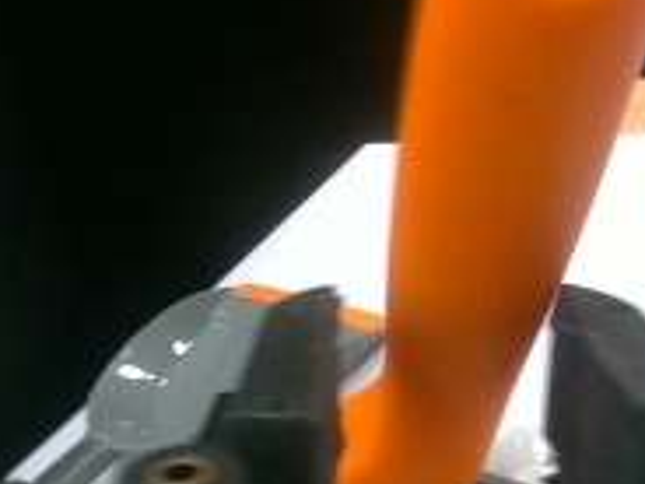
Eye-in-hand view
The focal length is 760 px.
Q: Range to the surface at (369, 215)? A rough figure will do.
A: 542 millimetres.
Q: Please determine how far apart the surface at (26, 61) and the surface at (359, 78) are. A rough figure will do.
A: 503 millimetres.
Q: Compute the depth of the surface at (201, 96) in camera coordinates. A rough figure will do.
A: 1109 millimetres.
